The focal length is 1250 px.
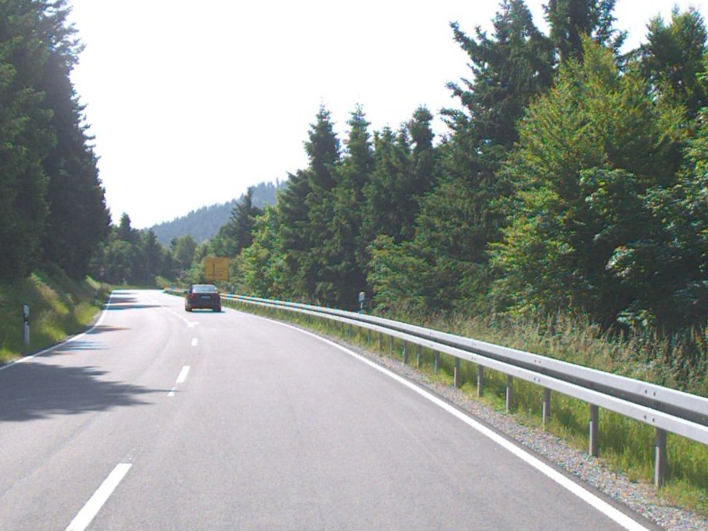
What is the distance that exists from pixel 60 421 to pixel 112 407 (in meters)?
1.38

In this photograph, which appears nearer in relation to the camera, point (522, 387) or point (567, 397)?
point (567, 397)

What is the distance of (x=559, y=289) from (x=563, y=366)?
18.8m

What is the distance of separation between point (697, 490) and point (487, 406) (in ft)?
23.9

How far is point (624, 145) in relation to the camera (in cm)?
3183

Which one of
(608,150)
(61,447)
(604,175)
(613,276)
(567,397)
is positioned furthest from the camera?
(613,276)

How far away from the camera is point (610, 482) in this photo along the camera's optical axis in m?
9.98

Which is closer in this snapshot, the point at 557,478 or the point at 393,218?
the point at 557,478

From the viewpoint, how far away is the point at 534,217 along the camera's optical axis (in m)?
38.8

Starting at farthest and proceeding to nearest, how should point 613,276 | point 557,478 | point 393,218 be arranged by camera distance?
point 393,218
point 613,276
point 557,478

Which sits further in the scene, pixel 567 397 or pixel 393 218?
pixel 393 218

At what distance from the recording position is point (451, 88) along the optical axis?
4148 cm

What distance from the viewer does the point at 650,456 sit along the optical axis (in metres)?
10.4

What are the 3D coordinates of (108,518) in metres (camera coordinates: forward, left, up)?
(8.29, 1.63, -1.60)

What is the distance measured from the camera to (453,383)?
786 inches

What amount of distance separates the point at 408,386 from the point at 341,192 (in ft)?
196

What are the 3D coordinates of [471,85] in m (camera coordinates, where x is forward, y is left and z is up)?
(50.23, -4.69, 6.83)

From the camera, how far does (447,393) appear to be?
18298 millimetres

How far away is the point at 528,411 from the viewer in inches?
592

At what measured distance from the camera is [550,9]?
3980 cm

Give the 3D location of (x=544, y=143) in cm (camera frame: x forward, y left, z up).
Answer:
(3414, -517, 317)

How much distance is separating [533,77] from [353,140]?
41440 mm

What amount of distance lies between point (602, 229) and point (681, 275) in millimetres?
6005
